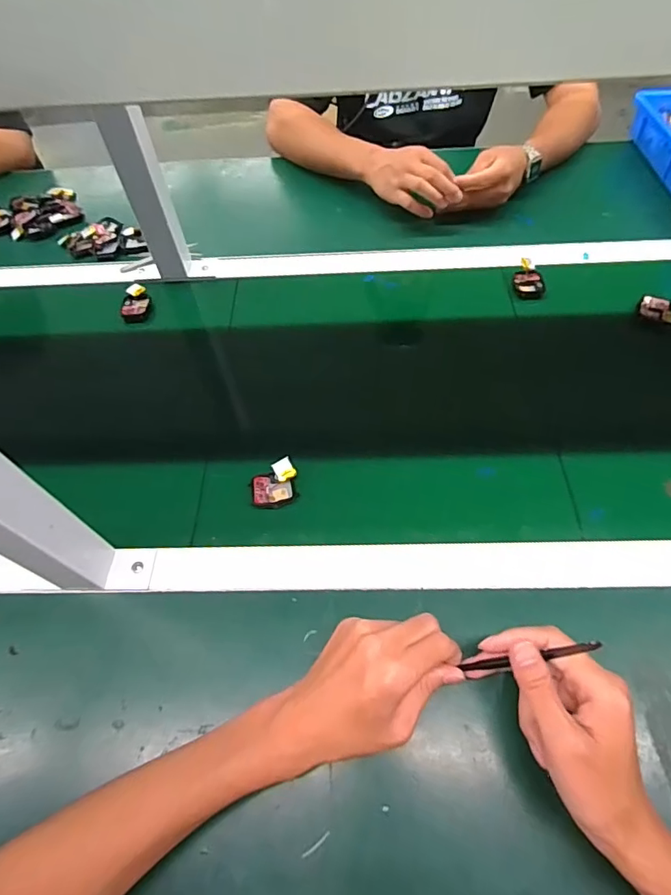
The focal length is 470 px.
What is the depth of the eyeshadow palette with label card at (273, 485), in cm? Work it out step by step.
Opposite edges: (279, 459), (278, 507)
True size ≈ 4.8 cm
Size in pixels = √((279 - 278)² + (507 - 459)²) = 48 px
Depth = focal length × true size / size in pixels = 470 × 4.8 / 48 = 47.0 cm
